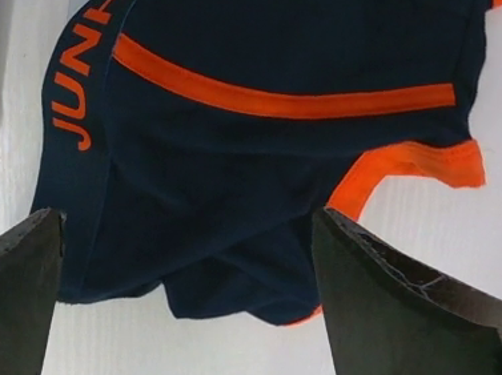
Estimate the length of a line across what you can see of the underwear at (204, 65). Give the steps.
Actual size ≈ 17.2 cm
Opposite edges: (54, 55), (475, 84)
Apparent size = √((475 − 54)² + (84 − 55)²) = 422 px
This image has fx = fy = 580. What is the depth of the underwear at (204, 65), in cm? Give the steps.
Distance from the camera = focal length × actual size ÷ apparent size = 580 × 17.2 ÷ 422 = 23.6 cm
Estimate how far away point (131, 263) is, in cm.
24.5
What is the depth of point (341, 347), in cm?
12.2
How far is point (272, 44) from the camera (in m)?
0.221
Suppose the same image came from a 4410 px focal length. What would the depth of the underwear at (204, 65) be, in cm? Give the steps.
Distance from the camera = focal length × actual size ÷ apparent size = 4410 × 17.2 ÷ 422 = 179.7 cm
